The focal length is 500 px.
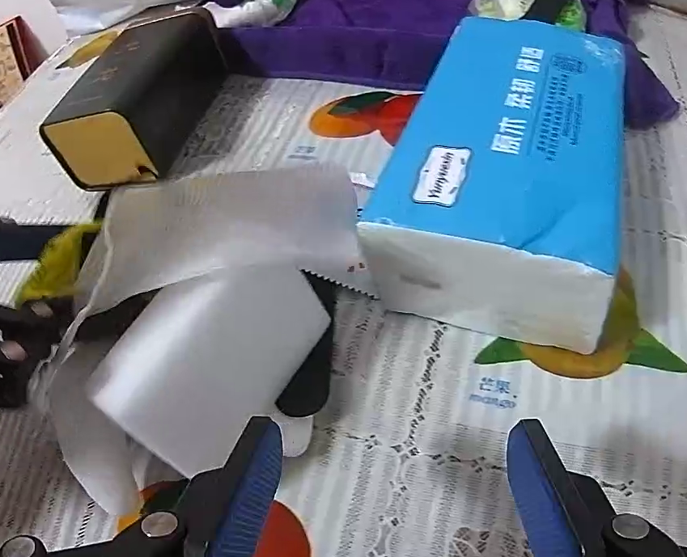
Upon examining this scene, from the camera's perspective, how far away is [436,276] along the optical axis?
172 millimetres

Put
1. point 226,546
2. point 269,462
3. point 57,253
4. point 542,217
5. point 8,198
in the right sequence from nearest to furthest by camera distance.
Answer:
point 226,546 < point 269,462 < point 542,217 < point 57,253 < point 8,198

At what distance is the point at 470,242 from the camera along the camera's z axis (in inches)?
5.89

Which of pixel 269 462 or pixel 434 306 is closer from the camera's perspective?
pixel 269 462

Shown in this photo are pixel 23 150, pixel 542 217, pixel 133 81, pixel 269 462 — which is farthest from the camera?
pixel 23 150

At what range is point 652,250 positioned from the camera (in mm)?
194

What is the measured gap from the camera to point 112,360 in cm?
14.9

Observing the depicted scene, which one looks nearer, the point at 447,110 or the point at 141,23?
the point at 447,110

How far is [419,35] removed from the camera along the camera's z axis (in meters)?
0.264

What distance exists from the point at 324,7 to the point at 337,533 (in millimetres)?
383

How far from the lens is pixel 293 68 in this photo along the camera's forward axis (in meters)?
0.318

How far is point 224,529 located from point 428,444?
0.106 meters

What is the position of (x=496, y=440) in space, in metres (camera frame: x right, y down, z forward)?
(0.054, 0.058, 0.164)

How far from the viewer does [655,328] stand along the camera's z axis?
17.4 cm

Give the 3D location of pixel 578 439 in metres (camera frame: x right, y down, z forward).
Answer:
(0.083, 0.057, 0.157)

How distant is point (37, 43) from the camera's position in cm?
73.8

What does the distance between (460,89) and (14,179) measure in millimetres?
362

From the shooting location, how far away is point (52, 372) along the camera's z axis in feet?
0.516

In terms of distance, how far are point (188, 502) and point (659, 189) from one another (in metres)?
0.245

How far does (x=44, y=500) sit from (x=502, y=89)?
0.886 ft

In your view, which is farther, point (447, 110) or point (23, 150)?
point (23, 150)

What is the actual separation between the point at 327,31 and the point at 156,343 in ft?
0.752

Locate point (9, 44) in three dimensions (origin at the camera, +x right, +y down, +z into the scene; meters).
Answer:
(-0.627, -0.433, 0.693)
